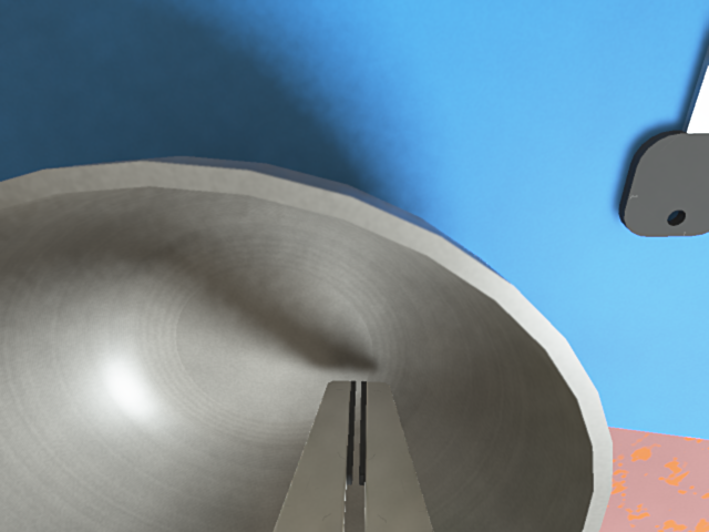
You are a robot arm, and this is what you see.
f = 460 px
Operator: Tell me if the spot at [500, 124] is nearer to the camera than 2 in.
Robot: No
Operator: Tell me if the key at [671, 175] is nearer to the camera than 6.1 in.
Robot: Yes
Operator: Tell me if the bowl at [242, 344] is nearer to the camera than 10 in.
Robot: Yes
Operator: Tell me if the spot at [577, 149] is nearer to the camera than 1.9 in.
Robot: No
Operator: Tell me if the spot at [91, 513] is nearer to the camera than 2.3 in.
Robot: No
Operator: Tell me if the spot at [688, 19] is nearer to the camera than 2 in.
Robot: No
